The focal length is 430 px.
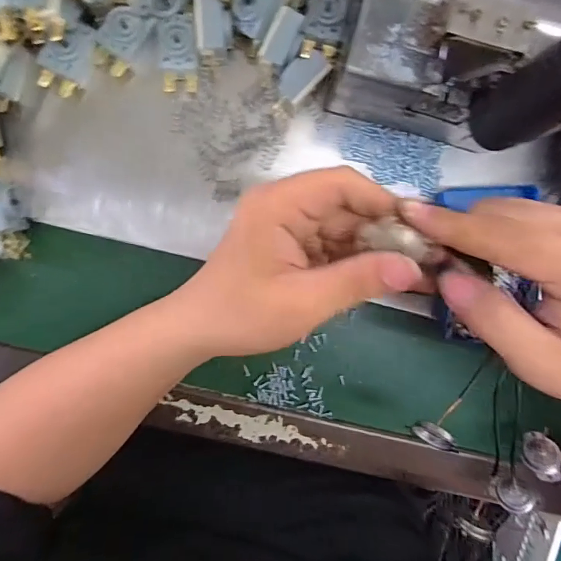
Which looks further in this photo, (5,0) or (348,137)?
(348,137)

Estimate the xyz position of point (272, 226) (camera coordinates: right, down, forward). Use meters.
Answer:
(-0.004, -0.026, 0.202)

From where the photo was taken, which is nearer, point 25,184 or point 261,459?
point 25,184

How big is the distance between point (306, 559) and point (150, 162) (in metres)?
0.33

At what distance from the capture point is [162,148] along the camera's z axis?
311 millimetres

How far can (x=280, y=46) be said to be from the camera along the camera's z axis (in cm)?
28.2

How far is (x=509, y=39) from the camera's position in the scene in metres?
0.21

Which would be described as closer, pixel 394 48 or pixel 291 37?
pixel 394 48

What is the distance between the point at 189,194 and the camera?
1.018 ft

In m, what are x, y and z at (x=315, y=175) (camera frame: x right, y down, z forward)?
(0.016, -0.049, 0.199)

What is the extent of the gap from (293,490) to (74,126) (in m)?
0.34

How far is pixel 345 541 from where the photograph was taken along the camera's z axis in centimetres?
35.6

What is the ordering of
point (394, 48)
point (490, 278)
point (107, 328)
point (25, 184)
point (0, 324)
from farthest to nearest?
point (0, 324), point (25, 184), point (107, 328), point (394, 48), point (490, 278)

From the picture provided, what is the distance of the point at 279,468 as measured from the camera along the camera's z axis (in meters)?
0.38

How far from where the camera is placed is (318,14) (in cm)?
29.0

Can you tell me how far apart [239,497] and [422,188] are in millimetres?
278

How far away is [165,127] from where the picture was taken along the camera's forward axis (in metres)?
0.31

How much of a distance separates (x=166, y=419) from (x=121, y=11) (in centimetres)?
29.4

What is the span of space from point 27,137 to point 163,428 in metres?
0.24

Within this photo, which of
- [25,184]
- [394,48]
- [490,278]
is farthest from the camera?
[25,184]

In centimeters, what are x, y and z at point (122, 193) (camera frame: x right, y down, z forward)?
(-11.4, -6.3, 31.1)

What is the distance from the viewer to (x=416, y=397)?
386mm

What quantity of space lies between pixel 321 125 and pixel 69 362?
0.24m
